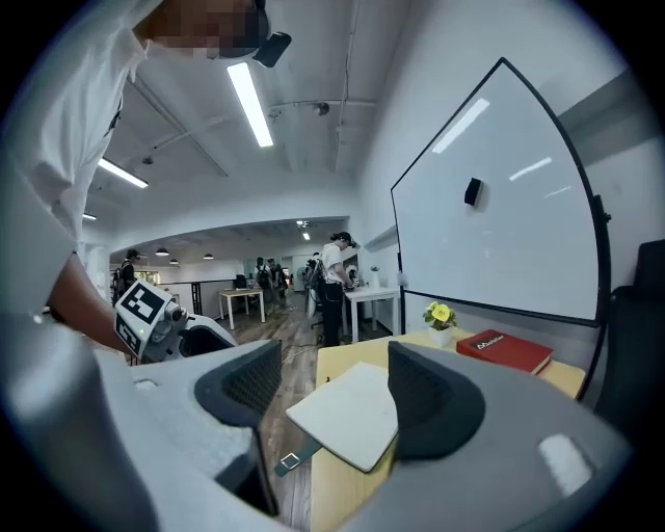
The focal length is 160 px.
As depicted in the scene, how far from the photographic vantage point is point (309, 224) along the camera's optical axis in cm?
506.4

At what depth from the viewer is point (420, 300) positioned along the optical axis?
56.84 inches

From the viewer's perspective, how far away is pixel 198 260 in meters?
4.474

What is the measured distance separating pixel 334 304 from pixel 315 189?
253.3cm

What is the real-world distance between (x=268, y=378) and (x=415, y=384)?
0.257ft

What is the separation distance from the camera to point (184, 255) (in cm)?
430.9

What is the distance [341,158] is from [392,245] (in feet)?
6.752

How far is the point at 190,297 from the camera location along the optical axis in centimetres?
280.0

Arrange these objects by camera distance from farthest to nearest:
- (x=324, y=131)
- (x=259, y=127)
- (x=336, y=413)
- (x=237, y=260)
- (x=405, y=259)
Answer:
(x=237, y=260), (x=324, y=131), (x=259, y=127), (x=405, y=259), (x=336, y=413)

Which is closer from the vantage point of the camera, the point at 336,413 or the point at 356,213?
the point at 336,413

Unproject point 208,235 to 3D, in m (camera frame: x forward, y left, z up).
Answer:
(4.518, 4.192, 1.087)

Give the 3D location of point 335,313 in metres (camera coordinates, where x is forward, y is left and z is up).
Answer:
(1.859, -0.048, -0.561)

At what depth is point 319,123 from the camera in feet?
6.502

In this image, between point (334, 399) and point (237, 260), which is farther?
point (237, 260)

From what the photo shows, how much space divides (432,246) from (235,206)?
3.687 meters

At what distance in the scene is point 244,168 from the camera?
306.0cm

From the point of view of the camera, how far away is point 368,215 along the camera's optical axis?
2.598 meters
